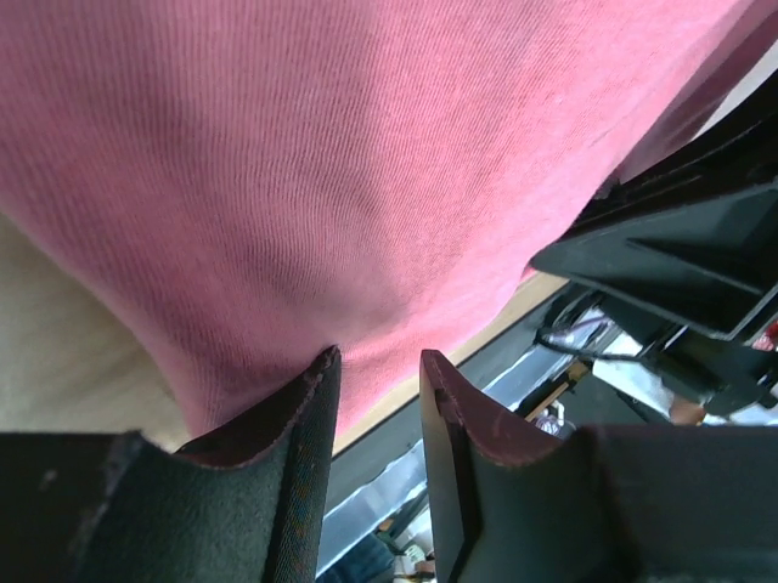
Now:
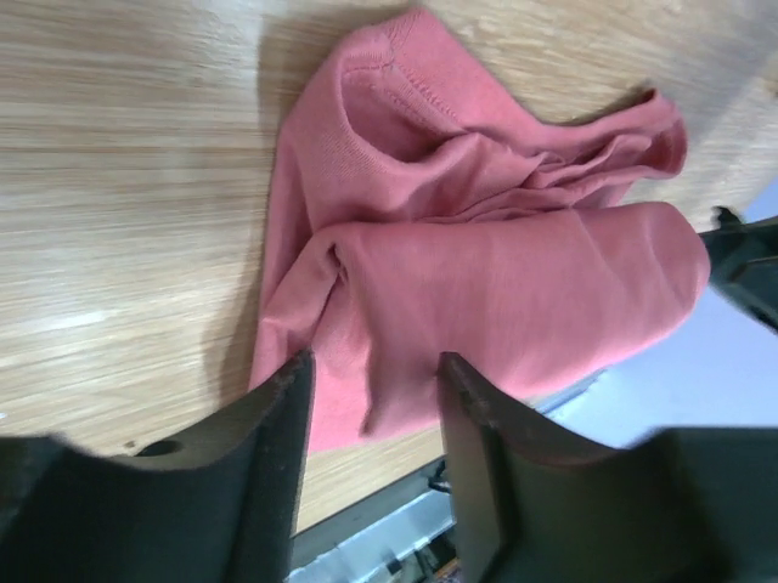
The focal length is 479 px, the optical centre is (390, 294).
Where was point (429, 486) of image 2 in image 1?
[535, 342]
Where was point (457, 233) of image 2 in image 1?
out of view
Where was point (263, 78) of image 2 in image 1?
out of view
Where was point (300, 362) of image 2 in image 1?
on the gripper
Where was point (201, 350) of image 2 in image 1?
out of view
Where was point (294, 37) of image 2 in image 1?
out of view
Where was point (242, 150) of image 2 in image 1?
out of view
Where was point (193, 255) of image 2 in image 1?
out of view
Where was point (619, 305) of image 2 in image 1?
out of view
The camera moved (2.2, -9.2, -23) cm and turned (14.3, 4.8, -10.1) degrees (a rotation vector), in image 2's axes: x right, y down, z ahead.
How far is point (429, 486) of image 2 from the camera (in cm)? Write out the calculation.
Match in image 1: (535, 342)
Lens distortion: small
With the camera's turn undone = (535, 342) rotated by (-14.3, -4.8, 10.1) degrees = (478, 489)
Shift in x = 478 − 429 = 49 px
Pixels from centre = 478 − 390 = 88 px
Depth = (focal length × move right − pixels from centre × move ahead) ÷ shift = (479 × 2.2 − 88 × (-23)) ÷ 49 = (1053.8 − (-2024)) ÷ 49 = 3077.8 ÷ 49 = 62.8 cm
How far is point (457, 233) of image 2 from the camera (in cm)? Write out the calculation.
Match in image 1: out of view, so can't triangulate
Estimated depth ≈ 17.0 cm
